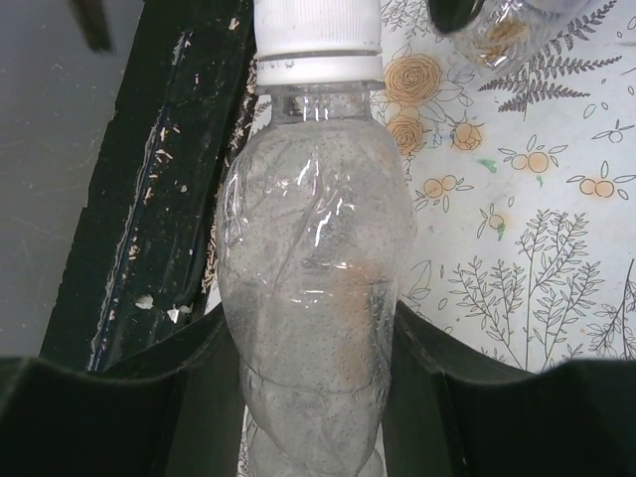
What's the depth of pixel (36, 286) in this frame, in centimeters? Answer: It's roughly 32.8 cm from the lens.
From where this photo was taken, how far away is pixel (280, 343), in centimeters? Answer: Estimated at 9.0 cm.
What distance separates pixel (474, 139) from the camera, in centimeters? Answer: Its depth is about 24.2 cm.
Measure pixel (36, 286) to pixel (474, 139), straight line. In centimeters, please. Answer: About 36.2 cm, straight-line.
